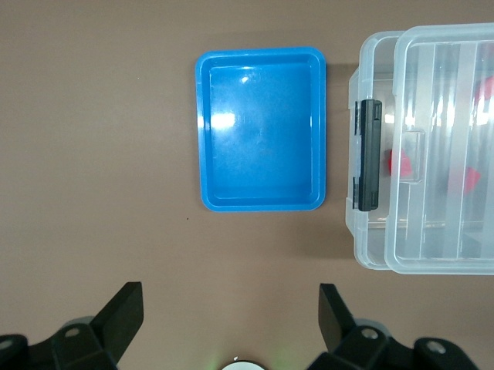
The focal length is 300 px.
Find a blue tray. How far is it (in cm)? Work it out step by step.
Pixel: (261, 98)
Opposite edges: (260, 49), (263, 210)
Span in pixels = √((263 − 260)² + (210 − 49)²) = 161 px
Physical span ≈ 32.9 cm
Depth = focal length × physical span ÷ span in pixels = 300 × 32.9 ÷ 161 = 61.3 cm
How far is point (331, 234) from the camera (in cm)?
67.0
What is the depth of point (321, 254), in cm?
67.7
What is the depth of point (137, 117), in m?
0.650
